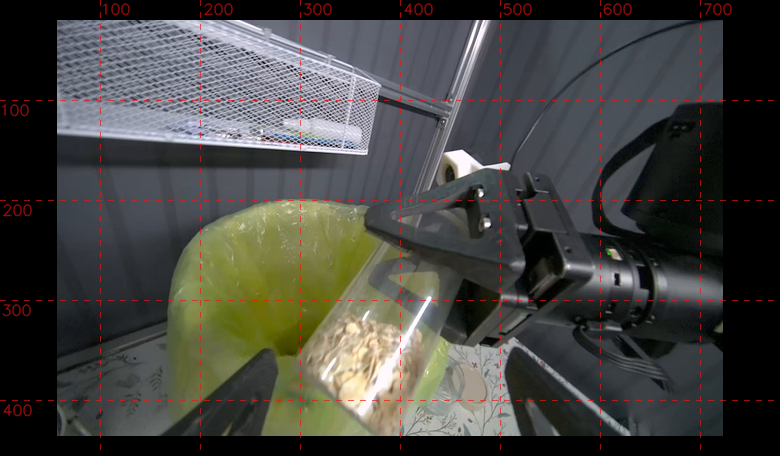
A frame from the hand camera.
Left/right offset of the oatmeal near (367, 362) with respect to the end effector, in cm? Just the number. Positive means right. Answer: -0.9
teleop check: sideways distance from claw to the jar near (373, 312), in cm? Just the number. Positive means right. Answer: -0.7
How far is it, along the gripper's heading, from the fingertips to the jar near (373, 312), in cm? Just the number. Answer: 1.4
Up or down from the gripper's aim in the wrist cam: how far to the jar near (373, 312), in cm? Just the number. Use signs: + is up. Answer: +1.0
